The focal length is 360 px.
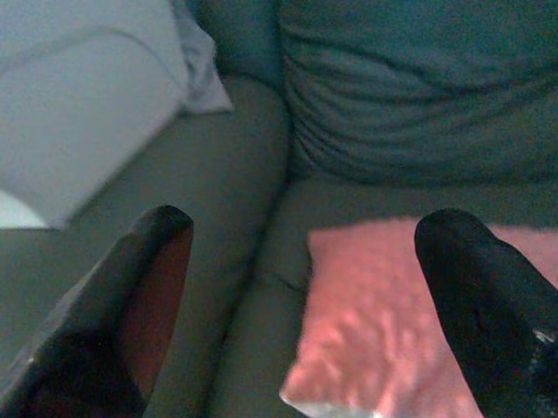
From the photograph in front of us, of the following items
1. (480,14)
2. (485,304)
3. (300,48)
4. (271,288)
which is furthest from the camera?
(300,48)

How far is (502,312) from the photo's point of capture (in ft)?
0.21

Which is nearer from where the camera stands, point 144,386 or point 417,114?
point 144,386

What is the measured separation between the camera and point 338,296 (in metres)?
0.29

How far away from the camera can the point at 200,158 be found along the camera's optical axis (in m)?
0.44

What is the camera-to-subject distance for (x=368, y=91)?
55.0 centimetres

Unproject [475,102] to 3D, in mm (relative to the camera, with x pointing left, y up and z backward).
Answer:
(-295, 163, -535)

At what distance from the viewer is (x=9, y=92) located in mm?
269

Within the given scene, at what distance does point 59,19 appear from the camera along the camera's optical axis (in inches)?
12.15

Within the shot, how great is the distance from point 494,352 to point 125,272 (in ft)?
0.23

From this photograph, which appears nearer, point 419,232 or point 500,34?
point 419,232

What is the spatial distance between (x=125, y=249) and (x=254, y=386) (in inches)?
11.27

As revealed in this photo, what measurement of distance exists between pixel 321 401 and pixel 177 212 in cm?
19.0

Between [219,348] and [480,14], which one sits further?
[480,14]

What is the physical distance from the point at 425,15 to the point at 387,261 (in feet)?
1.28

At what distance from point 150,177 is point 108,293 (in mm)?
353

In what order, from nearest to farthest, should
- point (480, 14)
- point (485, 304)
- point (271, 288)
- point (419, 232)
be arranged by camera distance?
point (485, 304)
point (419, 232)
point (271, 288)
point (480, 14)

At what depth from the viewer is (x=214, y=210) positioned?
1.305 ft

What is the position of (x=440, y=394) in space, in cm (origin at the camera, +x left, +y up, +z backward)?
(-10.6, -12.3, -23.3)

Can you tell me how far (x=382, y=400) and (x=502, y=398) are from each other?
0.623ft

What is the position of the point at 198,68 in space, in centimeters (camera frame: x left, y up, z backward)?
(12.9, 21.8, -54.4)

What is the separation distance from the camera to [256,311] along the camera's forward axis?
0.38 metres

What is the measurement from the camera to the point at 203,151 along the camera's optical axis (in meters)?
0.45
